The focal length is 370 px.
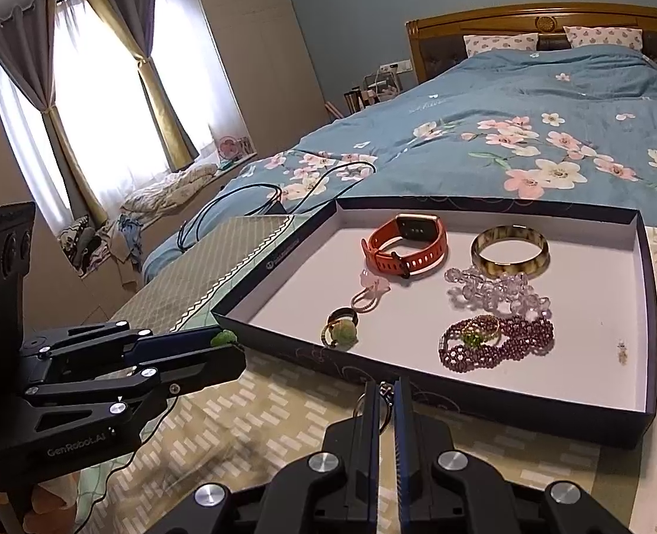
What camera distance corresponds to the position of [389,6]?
2.05 m

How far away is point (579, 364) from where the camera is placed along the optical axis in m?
0.16

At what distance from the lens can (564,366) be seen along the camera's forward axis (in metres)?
0.17

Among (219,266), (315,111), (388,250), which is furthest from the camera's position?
(315,111)

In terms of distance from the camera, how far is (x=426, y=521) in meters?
0.06

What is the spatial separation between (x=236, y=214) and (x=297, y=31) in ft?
8.06

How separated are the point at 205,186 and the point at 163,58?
3.640ft

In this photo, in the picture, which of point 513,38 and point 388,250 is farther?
point 513,38

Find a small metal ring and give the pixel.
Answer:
(387, 390)

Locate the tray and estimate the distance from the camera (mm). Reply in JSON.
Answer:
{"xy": [589, 308], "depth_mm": 189}

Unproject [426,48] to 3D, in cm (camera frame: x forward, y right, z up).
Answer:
(201.0, 57.5, 145.1)

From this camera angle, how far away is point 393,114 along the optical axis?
3.942ft

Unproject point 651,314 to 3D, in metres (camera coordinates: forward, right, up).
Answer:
(0.139, 0.174, -0.021)

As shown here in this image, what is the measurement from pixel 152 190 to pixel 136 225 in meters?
0.31

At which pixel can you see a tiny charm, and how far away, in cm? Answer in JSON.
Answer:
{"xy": [622, 349], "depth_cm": 15.4}

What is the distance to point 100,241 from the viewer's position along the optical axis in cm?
188.3

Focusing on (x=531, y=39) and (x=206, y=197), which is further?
(x=206, y=197)

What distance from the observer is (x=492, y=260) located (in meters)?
0.26

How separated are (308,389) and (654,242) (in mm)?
292

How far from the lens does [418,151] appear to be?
66.9cm
